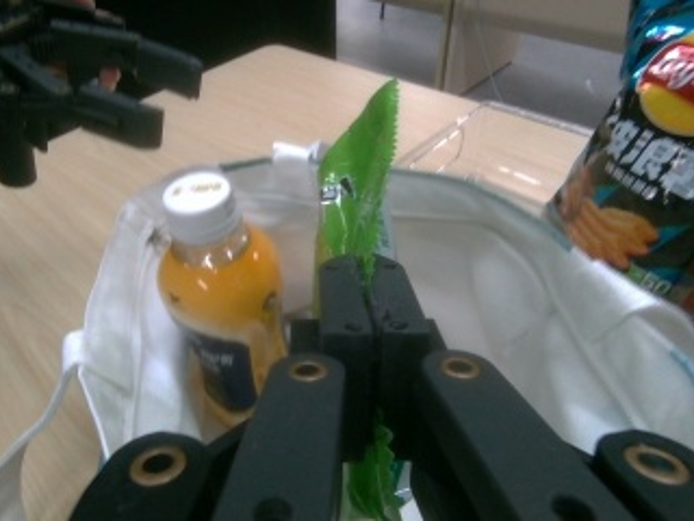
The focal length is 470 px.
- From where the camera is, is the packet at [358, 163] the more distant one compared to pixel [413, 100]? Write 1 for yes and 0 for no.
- 0
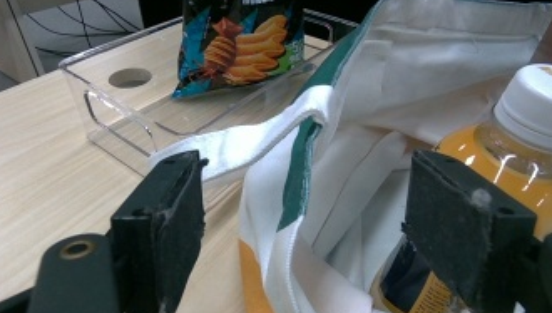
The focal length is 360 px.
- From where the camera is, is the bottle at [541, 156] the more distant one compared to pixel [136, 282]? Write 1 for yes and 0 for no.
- 1
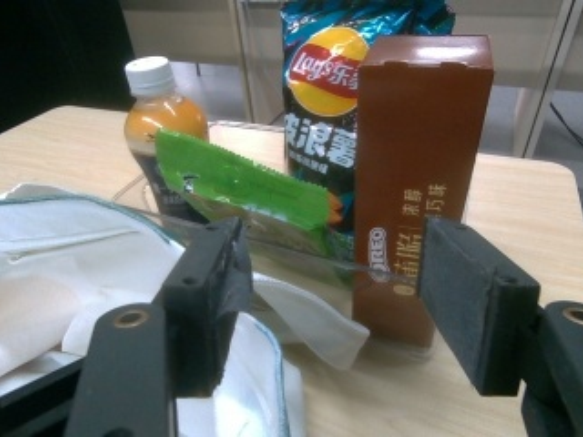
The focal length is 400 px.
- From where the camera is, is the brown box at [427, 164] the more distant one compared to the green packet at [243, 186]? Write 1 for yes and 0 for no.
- 0
